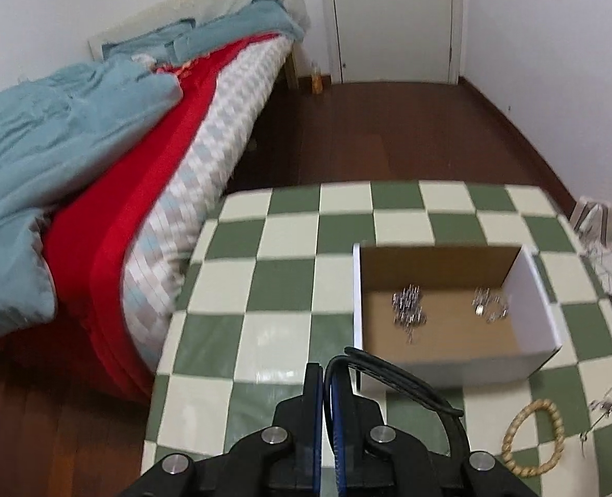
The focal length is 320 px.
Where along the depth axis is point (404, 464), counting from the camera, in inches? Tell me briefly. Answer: From the lens, point (404, 464) is about 2.2 inches away.
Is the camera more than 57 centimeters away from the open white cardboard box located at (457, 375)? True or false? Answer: False
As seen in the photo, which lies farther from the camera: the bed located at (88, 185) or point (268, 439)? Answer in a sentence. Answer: Of the bed located at (88, 185) and point (268, 439), the camera is farther from the bed located at (88, 185).
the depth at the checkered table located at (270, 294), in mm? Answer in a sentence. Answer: The depth of the checkered table located at (270, 294) is 359 millimeters.
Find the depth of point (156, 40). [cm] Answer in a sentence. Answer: Relative to the camera, point (156, 40) sits at a depth of 162.6 centimeters.
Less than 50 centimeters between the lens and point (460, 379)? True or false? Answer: True
